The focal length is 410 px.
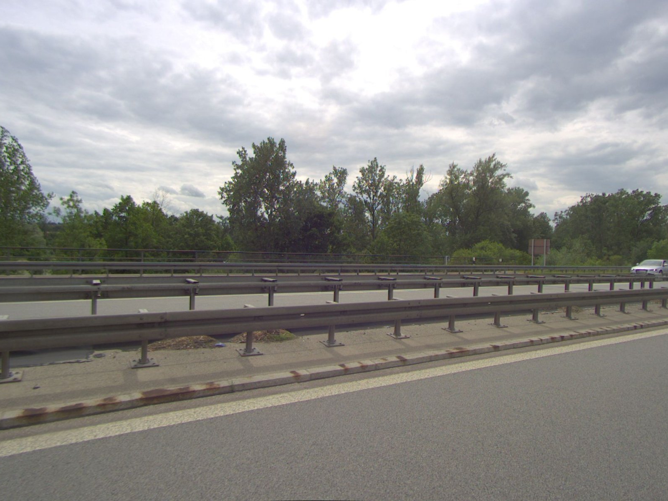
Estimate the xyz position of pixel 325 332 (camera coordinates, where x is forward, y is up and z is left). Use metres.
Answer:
(6.66, -1.27, 0.14)

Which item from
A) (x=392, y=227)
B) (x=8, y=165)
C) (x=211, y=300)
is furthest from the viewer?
(x=392, y=227)

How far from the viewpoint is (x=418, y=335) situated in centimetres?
700

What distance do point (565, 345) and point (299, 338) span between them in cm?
485

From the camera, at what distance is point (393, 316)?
6.44m

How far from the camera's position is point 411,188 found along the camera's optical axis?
242 feet

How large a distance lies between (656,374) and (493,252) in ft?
112

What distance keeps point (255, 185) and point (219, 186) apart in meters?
9.23

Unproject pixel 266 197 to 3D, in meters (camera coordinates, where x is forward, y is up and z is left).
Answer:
(54.77, 6.82, 9.09)

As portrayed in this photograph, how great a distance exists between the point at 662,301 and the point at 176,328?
1532 cm

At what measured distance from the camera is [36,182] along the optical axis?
148 ft

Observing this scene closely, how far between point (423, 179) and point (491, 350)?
72495 millimetres

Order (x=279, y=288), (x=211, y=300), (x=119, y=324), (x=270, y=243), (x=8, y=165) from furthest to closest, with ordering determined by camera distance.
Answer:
1. (x=270, y=243)
2. (x=8, y=165)
3. (x=211, y=300)
4. (x=279, y=288)
5. (x=119, y=324)

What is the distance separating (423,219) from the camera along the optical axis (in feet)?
236

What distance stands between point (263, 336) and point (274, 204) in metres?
50.9

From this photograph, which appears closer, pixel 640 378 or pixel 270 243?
pixel 640 378

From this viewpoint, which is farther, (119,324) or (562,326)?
(562,326)

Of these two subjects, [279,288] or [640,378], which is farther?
[279,288]

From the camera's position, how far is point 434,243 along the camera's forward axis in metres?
74.1

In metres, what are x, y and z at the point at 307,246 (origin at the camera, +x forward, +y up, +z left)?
(59.20, 0.64, 3.79)

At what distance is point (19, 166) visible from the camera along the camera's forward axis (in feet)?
137

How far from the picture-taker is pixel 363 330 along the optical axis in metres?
7.08

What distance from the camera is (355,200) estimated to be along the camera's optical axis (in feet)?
249
